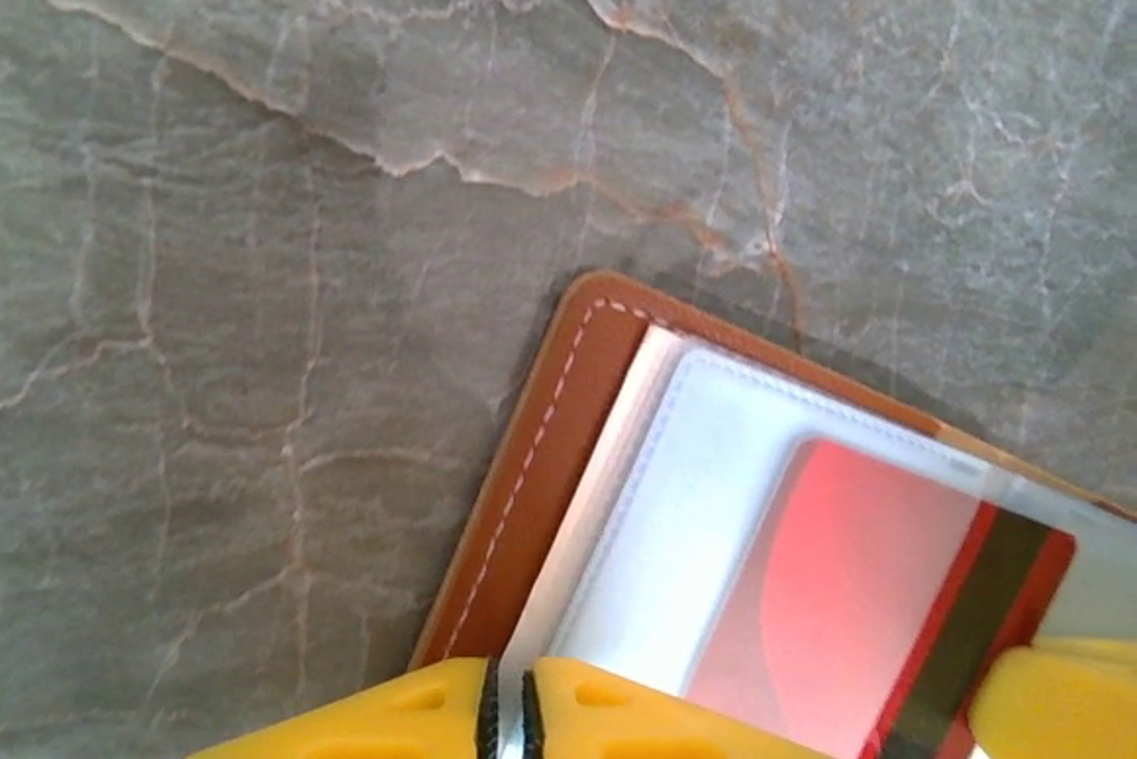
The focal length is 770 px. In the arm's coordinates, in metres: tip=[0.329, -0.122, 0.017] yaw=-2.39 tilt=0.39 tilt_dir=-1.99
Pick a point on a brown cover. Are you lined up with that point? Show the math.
Brown cover: pixel (608, 308)
Going straight down, the gripper lands at: (501, 679)
Offset right in the image ≈ 0.015 m
Offset up in the image ≈ 0.045 m
Image right, in the arm's axes = (cos(yaw), sin(yaw)) = (cos(-2.39), sin(-2.39)) = (-0.731, -0.683)
Image up, in the arm's axes = (-sin(yaw), cos(yaw)) = (0.683, -0.731)
Move = offset right × image right + offset up × image up = 0.015 × (-0.731, -0.683) + 0.045 × (0.683, -0.731) = (0.020, -0.043) m
New position = tip + move = (0.329, -0.122) + (0.020, -0.043) = (0.349, -0.165) m
Distance to move = √(0.020² + (-0.043)²) = 0.047 m
Lined up (within 0.02 m)? 0.047 ≥ 0.02, so no
